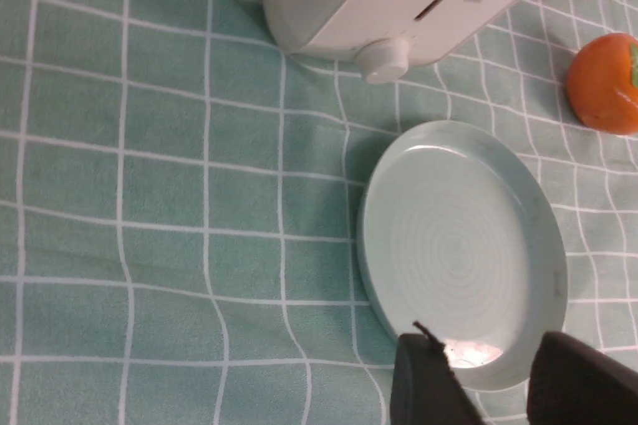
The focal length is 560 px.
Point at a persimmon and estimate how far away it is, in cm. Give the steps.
Location: (614, 80)
Endpoints: (614, 33), (614, 133)
Span in pixels = 133 - 33 = 100 px
Actual span: about 8.4 cm
Distance from the camera = focal length * actual span / span in pixels = 560 * 8.4 / 100 = 47.0 cm
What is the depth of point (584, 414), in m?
0.099
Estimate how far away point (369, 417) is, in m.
0.322
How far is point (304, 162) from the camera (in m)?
0.354
